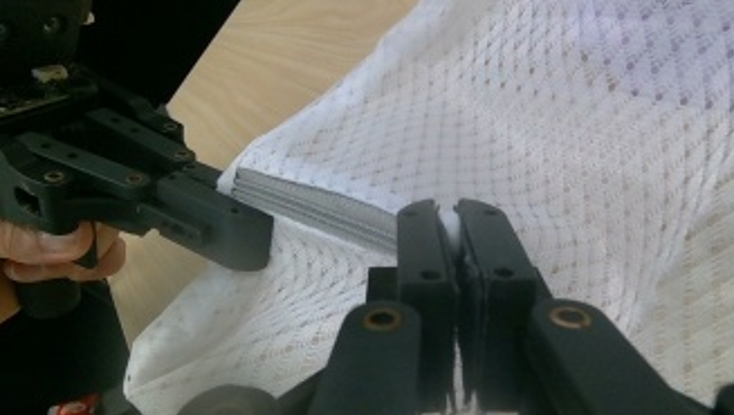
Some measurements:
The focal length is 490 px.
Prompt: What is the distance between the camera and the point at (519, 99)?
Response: It's about 17.0 centimeters away.

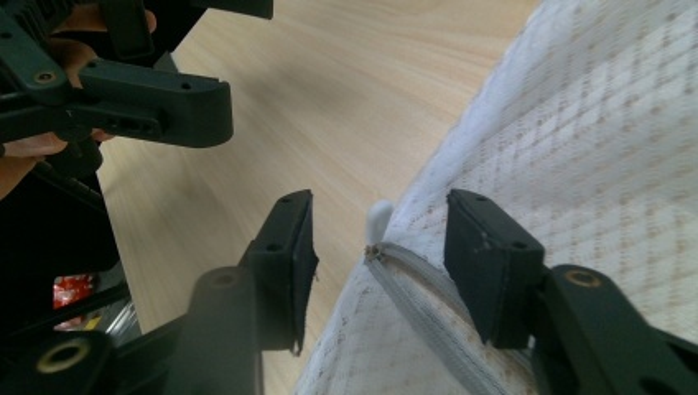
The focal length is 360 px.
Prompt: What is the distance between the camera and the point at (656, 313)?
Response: It's about 9.5 centimeters away.

